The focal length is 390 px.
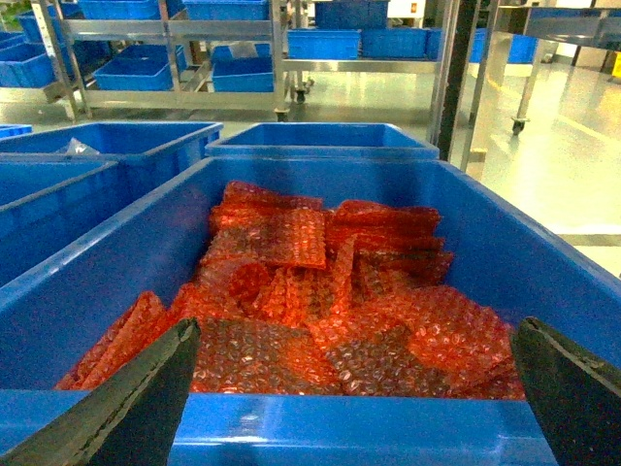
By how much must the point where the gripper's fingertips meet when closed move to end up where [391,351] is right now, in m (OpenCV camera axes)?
(0.043, 0.055, 0.172)

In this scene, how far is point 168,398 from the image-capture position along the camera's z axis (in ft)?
0.274

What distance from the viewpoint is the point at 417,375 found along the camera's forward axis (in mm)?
251

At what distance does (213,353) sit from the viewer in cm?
24.6

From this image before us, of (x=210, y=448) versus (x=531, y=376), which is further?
(x=210, y=448)

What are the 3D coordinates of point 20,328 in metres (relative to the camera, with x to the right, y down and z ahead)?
(-0.154, 0.046, 0.203)

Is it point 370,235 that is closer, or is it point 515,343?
point 515,343

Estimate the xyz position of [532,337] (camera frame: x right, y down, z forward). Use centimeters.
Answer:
(5.2, 2.3, 9.3)

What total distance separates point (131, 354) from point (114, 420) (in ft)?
0.698

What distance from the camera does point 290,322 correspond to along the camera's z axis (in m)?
0.320

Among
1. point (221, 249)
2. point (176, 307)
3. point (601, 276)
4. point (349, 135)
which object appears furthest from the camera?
point (349, 135)

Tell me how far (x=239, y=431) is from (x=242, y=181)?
44.4 centimetres

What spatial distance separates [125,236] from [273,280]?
13.5cm

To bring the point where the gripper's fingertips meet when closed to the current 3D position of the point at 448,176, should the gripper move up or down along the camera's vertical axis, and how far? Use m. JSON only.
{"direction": "up", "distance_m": 0.106}

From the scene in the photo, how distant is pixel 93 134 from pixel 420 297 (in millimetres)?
978

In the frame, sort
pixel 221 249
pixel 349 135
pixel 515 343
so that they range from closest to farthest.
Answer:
pixel 515 343
pixel 221 249
pixel 349 135

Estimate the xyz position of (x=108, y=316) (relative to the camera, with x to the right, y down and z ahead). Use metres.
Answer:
(-0.149, 0.053, 0.277)

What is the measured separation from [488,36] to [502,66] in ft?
0.216

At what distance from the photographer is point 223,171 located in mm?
560

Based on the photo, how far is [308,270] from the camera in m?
0.411

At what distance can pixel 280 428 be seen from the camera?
0.412ft

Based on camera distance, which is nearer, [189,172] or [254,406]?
[254,406]

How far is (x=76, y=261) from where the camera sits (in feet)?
0.810

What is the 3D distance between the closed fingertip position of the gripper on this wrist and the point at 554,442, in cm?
5.1

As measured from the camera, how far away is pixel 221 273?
384 mm

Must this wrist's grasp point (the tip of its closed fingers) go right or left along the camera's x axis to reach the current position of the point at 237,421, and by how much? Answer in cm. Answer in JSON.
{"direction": "left", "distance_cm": 3.5}

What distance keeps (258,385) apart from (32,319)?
0.422 feet
